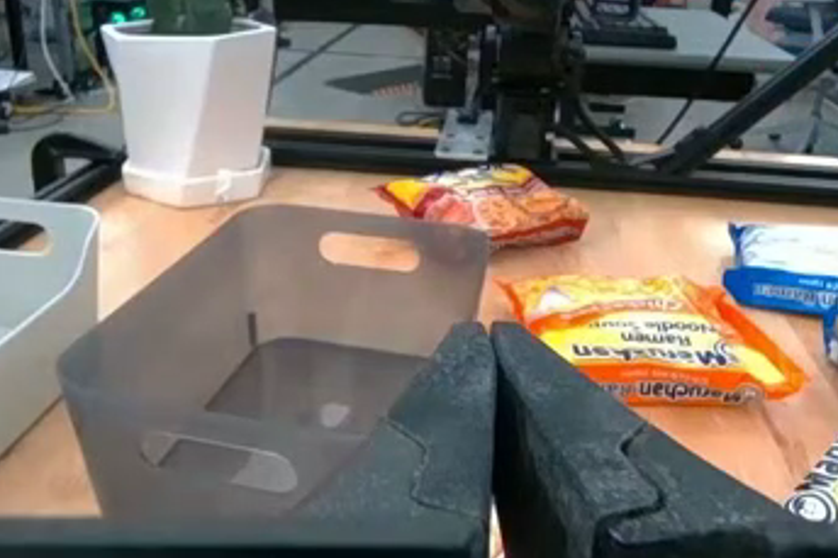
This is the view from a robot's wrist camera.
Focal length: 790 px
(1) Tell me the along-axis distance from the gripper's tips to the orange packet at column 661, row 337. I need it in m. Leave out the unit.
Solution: 0.279
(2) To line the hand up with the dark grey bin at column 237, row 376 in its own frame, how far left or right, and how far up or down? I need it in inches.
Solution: left by 4.4, down by 6.4
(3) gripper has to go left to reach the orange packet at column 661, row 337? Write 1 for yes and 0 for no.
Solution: 0
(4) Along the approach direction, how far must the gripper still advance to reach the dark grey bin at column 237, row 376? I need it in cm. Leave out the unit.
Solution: 27.9
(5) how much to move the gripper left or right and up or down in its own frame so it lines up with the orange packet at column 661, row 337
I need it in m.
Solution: right by 0.116, down by 0.139
